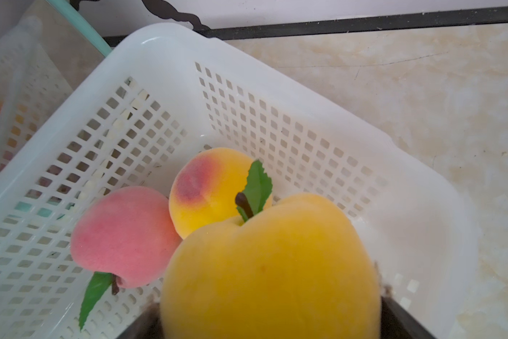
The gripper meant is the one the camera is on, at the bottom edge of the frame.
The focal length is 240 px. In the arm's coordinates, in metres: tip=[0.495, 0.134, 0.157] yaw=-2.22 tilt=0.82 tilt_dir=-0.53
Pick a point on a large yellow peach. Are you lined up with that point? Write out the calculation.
Large yellow peach: at (270, 267)
Going straight down, the gripper lands at: (272, 315)
Offset right in the image ≈ 0.002 m
Offset up in the image ≈ 0.016 m
Image right, in the arm's axes = (cos(yaw), sin(yaw)) = (cos(-2.22), sin(-2.22)) = (-0.605, -0.797)
Image up, in the arm's axes = (-sin(yaw), cos(yaw)) = (0.797, -0.605)
Move = offset right × image right + offset up × image up = 0.002 × (-0.605, -0.797) + 0.016 × (0.797, -0.605) = (0.012, -0.011) m
Goal = tip + move = (0.495, 0.134) + (0.012, -0.011) = (0.507, 0.123) m
Distance to move = √(0.012² + (-0.011)²) = 0.016 m
Lined up (within 0.02 m)? 0.016 < 0.02, so yes
